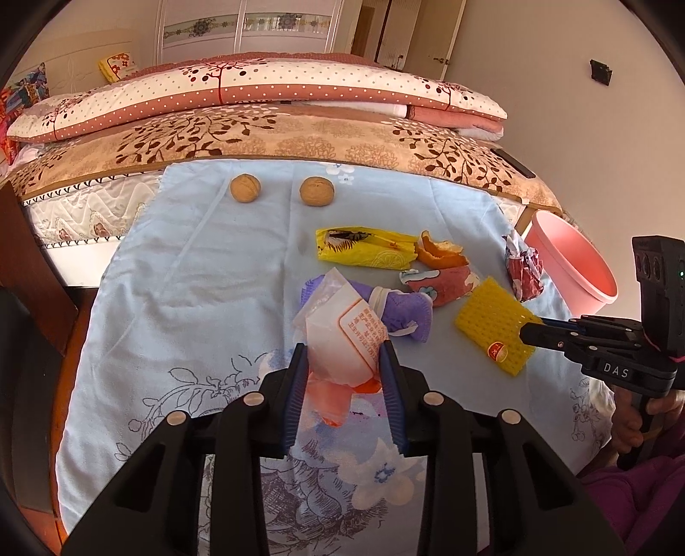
Which is further off, the surface at x=406, y=407 or the surface at x=549, y=141?
It would be the surface at x=549, y=141.

depth of the surface at x=406, y=215
The camera is 13 in from the surface at x=406, y=215.

What is the depth separation between the surface at x=371, y=504 and the surface at x=546, y=330, the farther of the two?
Around 2 in deeper.

what is distance of the surface at x=187, y=190 to the camera
11 in or so.

How far would I have to move to get from the surface at x=371, y=504 to the surface at x=138, y=293 in a straight line?
approx 9 in

